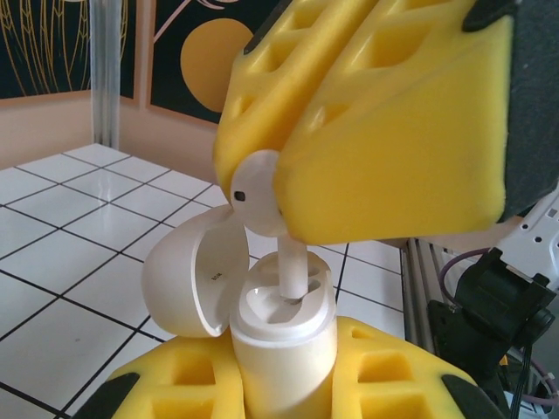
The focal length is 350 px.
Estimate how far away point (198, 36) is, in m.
0.684
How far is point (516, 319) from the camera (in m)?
0.346
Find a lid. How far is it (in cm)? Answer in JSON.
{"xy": [195, 252], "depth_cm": 6.2}
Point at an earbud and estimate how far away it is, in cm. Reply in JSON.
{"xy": [253, 198], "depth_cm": 6.2}
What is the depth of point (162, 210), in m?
0.592
